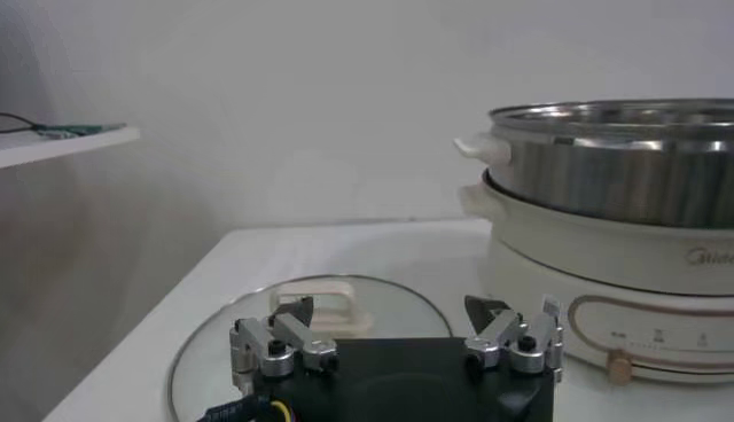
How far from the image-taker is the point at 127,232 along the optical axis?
0.755m

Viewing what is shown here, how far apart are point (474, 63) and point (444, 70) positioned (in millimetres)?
51

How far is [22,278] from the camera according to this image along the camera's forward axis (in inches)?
31.09

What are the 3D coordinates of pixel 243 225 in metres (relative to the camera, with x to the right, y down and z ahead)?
(-0.251, 0.021, 0.745)

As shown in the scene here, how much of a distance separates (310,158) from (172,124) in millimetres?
258

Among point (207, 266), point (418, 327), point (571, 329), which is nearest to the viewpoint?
point (571, 329)

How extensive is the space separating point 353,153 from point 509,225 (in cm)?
38.5

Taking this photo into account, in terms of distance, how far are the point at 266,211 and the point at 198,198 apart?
0.437 ft

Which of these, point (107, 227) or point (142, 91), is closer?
point (142, 91)

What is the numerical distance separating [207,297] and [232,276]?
0.059 m

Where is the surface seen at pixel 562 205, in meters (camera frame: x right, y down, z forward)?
(0.159, -0.007, 0.311)

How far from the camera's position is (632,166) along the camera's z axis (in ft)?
0.875

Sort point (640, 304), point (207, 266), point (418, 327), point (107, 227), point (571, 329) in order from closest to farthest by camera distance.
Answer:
point (640, 304) → point (571, 329) → point (418, 327) → point (207, 266) → point (107, 227)

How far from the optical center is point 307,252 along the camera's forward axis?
619mm

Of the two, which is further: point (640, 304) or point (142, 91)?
point (142, 91)

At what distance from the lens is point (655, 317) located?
291 mm

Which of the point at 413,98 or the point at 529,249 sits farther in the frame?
the point at 413,98

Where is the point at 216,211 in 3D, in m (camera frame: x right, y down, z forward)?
(-0.303, -0.006, 0.737)

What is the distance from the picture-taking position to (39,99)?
0.675 metres

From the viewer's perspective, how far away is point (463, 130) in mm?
677

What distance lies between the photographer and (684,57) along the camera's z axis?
63.3 cm

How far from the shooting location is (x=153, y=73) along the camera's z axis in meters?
0.657

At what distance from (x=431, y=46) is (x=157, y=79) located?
0.483 metres
